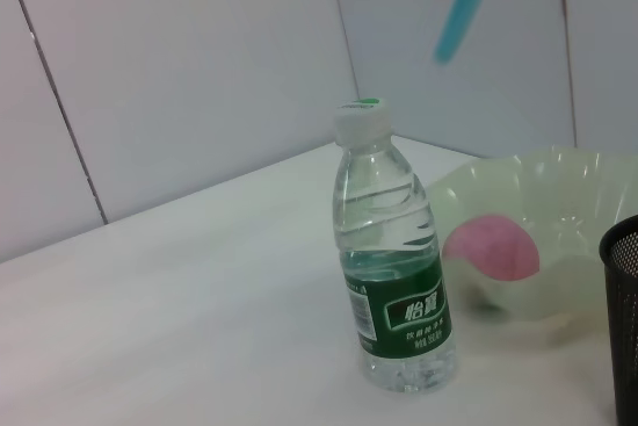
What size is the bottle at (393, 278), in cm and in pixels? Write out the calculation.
Physical size ≈ 17.6 cm
Endpoints: (358, 102), (416, 390)
Apparent size = √((416 − 358)² + (390 − 102)²) = 294 px
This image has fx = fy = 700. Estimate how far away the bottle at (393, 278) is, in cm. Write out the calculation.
Distance from the camera = focal length × physical size / apparent size = 700 × 17.6 / 294 = 41.9 cm
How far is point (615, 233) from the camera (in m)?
0.349
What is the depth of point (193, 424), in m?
0.445
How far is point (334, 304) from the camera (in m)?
0.550
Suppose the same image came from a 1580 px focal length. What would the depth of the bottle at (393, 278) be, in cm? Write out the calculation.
Distance from the camera = focal length × physical size / apparent size = 1580 × 17.6 / 294 = 94.6 cm
